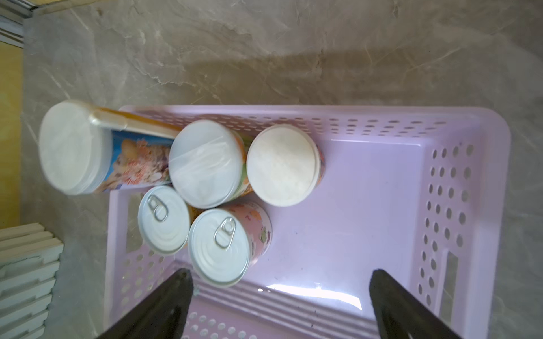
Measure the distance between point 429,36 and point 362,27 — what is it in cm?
6.6

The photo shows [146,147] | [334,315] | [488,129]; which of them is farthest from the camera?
[334,315]

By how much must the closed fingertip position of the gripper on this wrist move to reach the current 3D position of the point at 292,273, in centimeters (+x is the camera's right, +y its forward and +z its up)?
(2.0, 14.4, -7.0)

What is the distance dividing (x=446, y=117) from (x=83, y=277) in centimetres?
57.5

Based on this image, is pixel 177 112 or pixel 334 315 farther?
pixel 334 315

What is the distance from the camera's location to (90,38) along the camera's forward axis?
13.66 inches

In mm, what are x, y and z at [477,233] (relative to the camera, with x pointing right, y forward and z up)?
(129, 122, -38)

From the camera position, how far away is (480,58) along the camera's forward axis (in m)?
0.184

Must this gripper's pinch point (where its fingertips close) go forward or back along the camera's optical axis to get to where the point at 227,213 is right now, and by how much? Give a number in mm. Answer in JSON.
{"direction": "forward", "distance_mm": 102}

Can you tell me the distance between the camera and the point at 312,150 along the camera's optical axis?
0.528 feet

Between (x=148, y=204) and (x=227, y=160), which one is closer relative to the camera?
(x=227, y=160)

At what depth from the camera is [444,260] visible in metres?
0.154

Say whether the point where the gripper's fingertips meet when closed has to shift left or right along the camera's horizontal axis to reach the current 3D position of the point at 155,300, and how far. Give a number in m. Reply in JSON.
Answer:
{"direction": "left", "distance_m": 0.047}

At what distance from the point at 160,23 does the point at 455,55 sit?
1.292 feet

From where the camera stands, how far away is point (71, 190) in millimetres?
143

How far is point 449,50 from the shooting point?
19.1 centimetres

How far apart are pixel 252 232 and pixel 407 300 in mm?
153

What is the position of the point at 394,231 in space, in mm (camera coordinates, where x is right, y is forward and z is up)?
(127, 205, -62)

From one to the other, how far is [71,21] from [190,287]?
538mm

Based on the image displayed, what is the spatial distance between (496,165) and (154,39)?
0.427 metres

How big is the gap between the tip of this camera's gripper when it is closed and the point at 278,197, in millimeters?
79

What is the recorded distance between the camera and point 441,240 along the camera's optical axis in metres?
0.156

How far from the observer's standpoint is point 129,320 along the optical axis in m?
0.064

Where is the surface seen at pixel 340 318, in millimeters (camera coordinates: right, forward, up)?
(74, 222, -161)

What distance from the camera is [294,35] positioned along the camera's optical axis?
9.38 inches

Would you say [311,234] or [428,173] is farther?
[311,234]

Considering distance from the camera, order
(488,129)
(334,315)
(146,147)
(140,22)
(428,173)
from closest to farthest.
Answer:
(488,129), (146,147), (428,173), (334,315), (140,22)
